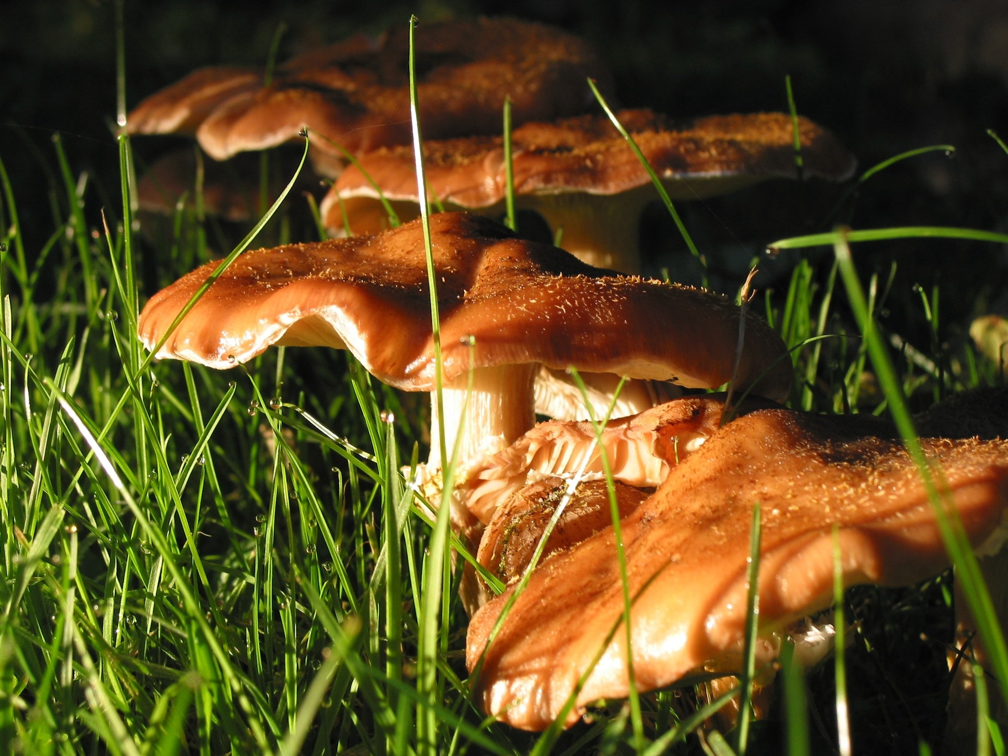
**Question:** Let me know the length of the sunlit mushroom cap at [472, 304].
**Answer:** approximately 88 millimetres

